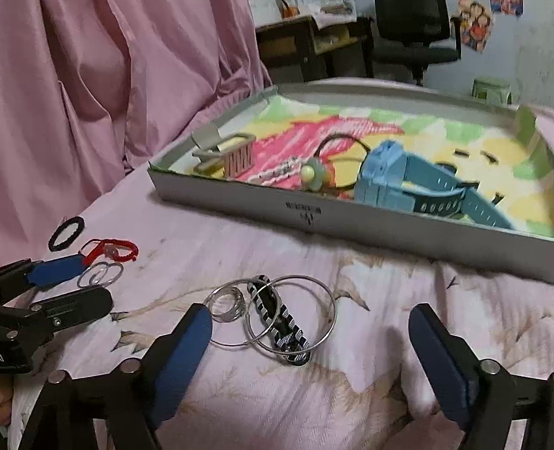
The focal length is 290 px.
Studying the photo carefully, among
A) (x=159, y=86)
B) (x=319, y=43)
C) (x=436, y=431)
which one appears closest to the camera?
(x=436, y=431)

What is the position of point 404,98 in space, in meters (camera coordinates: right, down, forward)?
(0.157, -0.162, 0.310)

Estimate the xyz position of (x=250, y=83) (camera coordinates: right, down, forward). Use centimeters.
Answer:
(-10.6, -50.4, 93.5)

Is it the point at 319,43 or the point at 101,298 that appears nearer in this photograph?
the point at 101,298

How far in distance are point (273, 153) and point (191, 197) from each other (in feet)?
0.334

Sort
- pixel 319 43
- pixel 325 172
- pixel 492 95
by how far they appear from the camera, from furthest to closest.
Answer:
pixel 492 95, pixel 319 43, pixel 325 172

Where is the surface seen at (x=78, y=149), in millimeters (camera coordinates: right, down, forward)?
(-377, -141, 427)

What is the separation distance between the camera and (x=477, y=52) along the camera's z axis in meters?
1.299

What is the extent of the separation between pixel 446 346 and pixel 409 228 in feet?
0.260

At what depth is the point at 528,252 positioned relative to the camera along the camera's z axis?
10.6cm

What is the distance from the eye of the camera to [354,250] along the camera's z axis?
0.165 m

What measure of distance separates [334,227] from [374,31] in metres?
1.837

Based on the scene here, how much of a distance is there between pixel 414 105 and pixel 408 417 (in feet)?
1.111

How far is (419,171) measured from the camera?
178 millimetres

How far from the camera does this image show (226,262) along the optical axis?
17.4 cm

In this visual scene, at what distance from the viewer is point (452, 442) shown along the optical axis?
0.224ft

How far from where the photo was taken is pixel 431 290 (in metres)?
0.131

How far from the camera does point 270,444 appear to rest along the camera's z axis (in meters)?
0.087

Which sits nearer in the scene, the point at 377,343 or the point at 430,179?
the point at 377,343

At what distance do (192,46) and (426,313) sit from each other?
930 mm

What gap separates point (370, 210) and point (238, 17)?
0.996m

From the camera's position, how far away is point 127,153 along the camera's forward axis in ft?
2.042

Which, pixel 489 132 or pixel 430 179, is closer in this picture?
pixel 430 179
